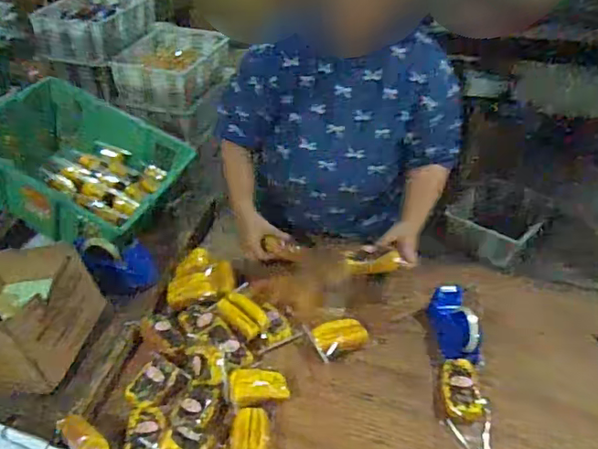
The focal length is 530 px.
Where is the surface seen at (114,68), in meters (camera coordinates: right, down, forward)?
(-0.729, -0.616, 2.038)

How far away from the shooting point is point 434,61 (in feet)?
4.269

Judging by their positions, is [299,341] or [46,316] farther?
[299,341]

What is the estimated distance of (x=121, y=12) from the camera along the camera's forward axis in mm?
2198

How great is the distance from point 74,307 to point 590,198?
47.90 inches

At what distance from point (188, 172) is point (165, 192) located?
3.07 inches

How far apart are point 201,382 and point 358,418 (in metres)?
0.326

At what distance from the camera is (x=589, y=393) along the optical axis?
131.8 centimetres

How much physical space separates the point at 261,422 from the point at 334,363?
0.733 ft

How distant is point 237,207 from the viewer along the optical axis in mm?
1293

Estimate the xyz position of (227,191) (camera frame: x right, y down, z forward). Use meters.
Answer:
(-0.183, -0.081, 1.313)

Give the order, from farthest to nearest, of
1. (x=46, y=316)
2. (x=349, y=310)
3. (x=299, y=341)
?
1. (x=349, y=310)
2. (x=299, y=341)
3. (x=46, y=316)

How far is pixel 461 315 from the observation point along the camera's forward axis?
43.83 inches

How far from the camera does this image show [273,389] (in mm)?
1026

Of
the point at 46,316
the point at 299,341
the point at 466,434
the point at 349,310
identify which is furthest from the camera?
the point at 349,310

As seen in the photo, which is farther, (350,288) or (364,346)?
(350,288)

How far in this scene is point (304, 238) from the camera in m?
1.302

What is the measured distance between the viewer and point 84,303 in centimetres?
101.5

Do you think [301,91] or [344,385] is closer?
[344,385]

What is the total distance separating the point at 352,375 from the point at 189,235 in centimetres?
49.7

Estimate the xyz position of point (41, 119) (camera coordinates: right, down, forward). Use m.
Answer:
(-0.634, -0.262, 1.233)

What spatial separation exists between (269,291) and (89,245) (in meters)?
0.435

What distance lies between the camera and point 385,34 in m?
1.801
